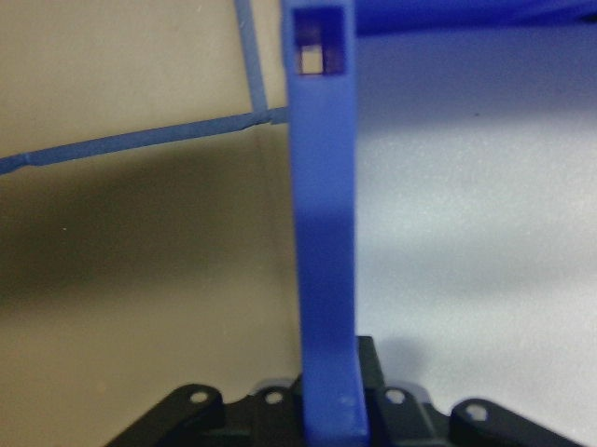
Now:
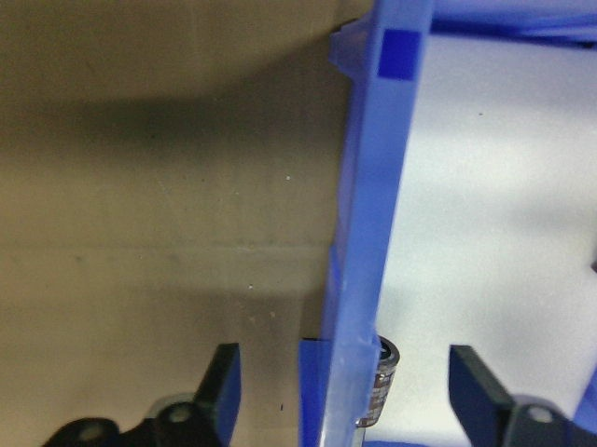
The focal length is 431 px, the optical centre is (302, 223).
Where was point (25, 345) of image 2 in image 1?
out of view
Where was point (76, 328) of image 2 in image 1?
out of view
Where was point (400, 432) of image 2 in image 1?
out of view
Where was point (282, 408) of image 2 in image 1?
out of view
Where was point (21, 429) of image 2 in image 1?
out of view
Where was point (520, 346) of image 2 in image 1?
out of view
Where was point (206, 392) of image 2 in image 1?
on the gripper
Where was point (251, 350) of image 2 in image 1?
out of view
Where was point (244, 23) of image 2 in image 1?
out of view
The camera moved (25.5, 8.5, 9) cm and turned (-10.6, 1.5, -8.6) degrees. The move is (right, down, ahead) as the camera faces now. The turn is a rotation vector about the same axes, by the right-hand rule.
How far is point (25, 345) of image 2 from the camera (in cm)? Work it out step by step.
In image 1: out of view, so can't triangulate
Estimated depth ≈ 29.0 cm
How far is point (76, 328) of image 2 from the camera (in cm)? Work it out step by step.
In image 1: out of view, so can't triangulate
Estimated depth ≈ 28.6 cm
